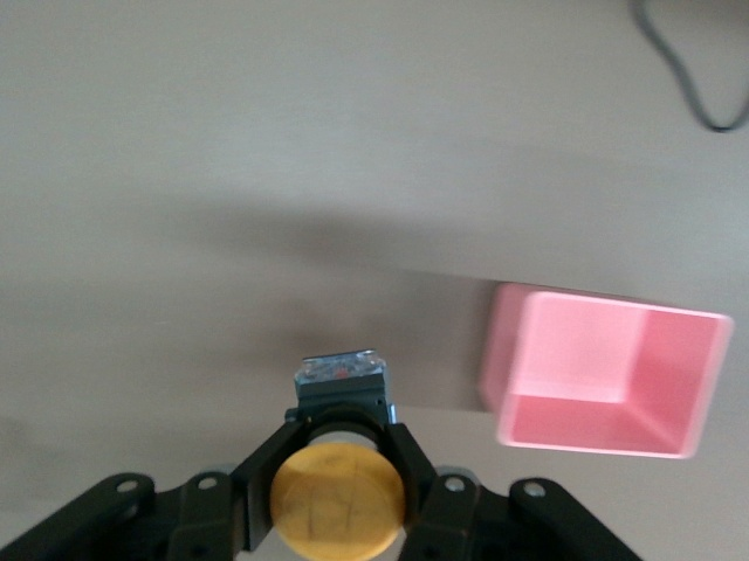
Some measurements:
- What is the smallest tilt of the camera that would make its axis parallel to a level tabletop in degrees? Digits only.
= 78
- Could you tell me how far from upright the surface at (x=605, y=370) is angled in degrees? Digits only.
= 89
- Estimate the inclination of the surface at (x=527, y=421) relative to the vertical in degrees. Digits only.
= 7
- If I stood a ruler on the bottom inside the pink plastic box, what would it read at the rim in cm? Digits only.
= 6.7
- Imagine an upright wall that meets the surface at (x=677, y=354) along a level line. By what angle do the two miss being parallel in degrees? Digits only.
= 5
